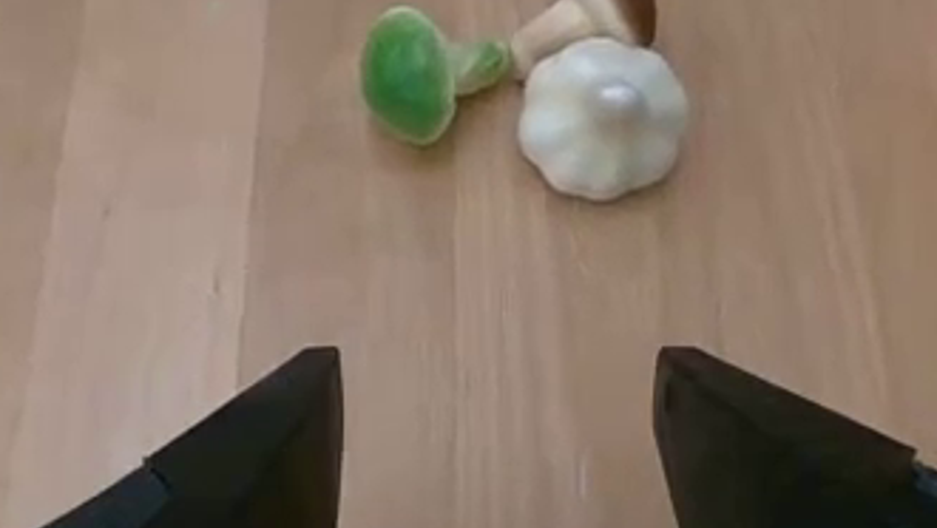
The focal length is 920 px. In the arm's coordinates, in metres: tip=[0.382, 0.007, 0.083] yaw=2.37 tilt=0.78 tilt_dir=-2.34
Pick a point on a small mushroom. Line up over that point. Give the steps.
Small mushroom: pixel (603, 7)
Spot straight below the gripper: (470, 516)
Error right in the image ≈ 0.031 m
Error up in the image ≈ 0.106 m
Image right, in the arm's axes = (cos(yaw), sin(yaw)) = (cos(2.37), sin(2.37)) = (-0.717, 0.697)
Image up, in the arm's axes = (-sin(yaw), cos(yaw)) = (-0.697, -0.717)
Move = error right × image right + error up × image up = 0.031 × (-0.717, 0.697) + 0.106 × (-0.697, -0.717) = (-0.096, -0.054) m
New position = tip + move = (0.382, 0.007) + (-0.096, -0.054) = (0.286, -0.047) m
Length of the move = √((-0.096)² + (-0.054)²) = 0.110 m
Lined up before moving (within 0.02 m)? 0.110 ≥ 0.02, so no
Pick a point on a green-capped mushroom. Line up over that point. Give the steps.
Green-capped mushroom: pixel (421, 69)
Spot straight below the gripper: (470, 516)
Error right in the image ≈ -0.010 m
Error up in the image ≈ 0.091 m
Image right, in the arm's axes = (cos(yaw), sin(yaw)) = (cos(2.37), sin(2.37)) = (-0.717, 0.697)
Image up, in the arm's axes = (-sin(yaw), cos(yaw)) = (-0.697, -0.717)
Move = error right × image right + error up × image up = -0.010 × (-0.717, 0.697) + 0.091 × (-0.697, -0.717) = (-0.056, -0.072) m
New position = tip + move = (0.382, 0.007) + (-0.056, -0.072) = (0.326, -0.065) m
Length of the move = √((-0.056)² + (-0.072)²) = 0.091 m
Lined up before moving (within 0.02 m)? 0.091 ≥ 0.02, so no
